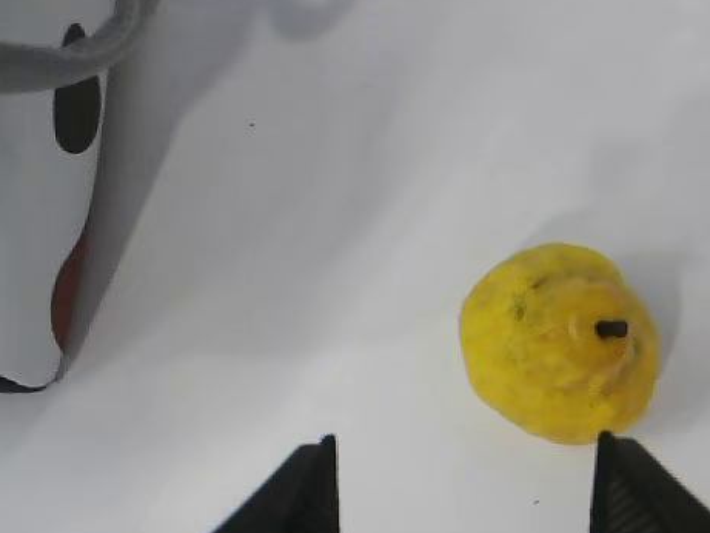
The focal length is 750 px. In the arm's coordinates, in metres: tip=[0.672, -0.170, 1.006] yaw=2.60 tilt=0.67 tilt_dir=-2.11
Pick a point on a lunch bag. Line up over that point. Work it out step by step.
Lunch bag: pixel (26, 205)
Going straight down, the gripper lands at: (453, 506)
Gap right in the image ≈ -0.156 m
Gap up in the image ≈ 0.109 m
Image right, in the arm's axes = (cos(yaw), sin(yaw)) = (cos(2.60), sin(2.60)) = (-0.857, 0.516)
Image up, in the arm's axes = (-sin(yaw), cos(yaw)) = (-0.516, -0.857)
Move = gap right × image right + gap up × image up = -0.156 × (-0.857, 0.516) + 0.109 × (-0.516, -0.857) = (0.077, -0.174) m
Goal = tip + move = (0.672, -0.170) + (0.077, -0.174) = (0.749, -0.344) m
Distance to move = √(0.077² + (-0.174)²) = 0.190 m
Lined up to begin with (within 0.02 m)? 0.190 ≥ 0.02, so no
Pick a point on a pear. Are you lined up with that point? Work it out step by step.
Pear: pixel (561, 344)
Going straight down, the gripper lands at: (453, 506)
Gap right in the image ≈ 0.037 m
Gap up in the image ≈ 0.053 m
Image right, in the arm's axes = (cos(yaw), sin(yaw)) = (cos(2.60), sin(2.60)) = (-0.857, 0.516)
Image up, in the arm's axes = (-sin(yaw), cos(yaw)) = (-0.516, -0.857)
Move = gap right × image right + gap up × image up = 0.037 × (-0.857, 0.516) + 0.053 × (-0.516, -0.857) = (-0.059, -0.026) m
Goal = tip + move = (0.672, -0.170) + (-0.059, -0.026) = (0.613, -0.196) m
Distance to move = √((-0.059)² + (-0.026)²) = 0.064 m
Lined up (within 0.02 m)? 0.064 ≥ 0.02, so no
